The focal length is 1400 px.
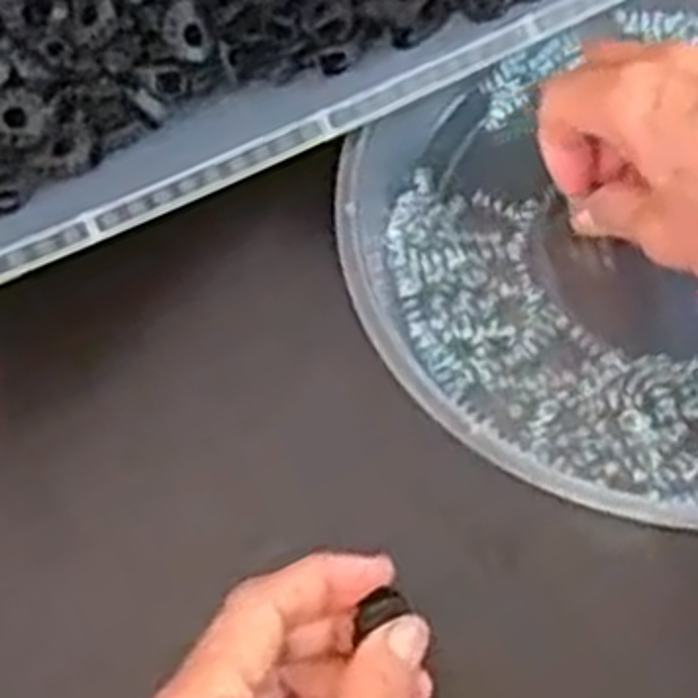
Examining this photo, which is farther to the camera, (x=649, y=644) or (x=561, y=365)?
(x=649, y=644)

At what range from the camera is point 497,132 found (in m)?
0.499

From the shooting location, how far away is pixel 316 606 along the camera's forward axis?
1.235 feet

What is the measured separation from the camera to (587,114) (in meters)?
0.434

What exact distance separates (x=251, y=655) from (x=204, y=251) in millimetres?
176

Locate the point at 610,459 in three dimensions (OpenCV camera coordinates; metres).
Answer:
(0.080, 0.034, 0.428)

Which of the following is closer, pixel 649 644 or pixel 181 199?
pixel 181 199

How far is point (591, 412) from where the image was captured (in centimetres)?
43.7

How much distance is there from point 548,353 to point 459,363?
0.095ft

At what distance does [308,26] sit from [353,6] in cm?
1.6

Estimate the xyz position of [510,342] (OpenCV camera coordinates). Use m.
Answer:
(0.052, -0.002, 0.454)

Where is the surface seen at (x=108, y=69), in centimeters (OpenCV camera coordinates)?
(-7.6, -8.9, 45.2)

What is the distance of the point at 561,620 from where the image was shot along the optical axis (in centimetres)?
49.2

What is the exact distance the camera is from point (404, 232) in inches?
18.74

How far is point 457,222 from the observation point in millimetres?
478

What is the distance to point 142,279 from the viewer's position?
0.496 metres

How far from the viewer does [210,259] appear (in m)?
0.496

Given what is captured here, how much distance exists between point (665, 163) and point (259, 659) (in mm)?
182

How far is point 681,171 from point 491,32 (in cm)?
8.3

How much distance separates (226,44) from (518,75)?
0.369 ft
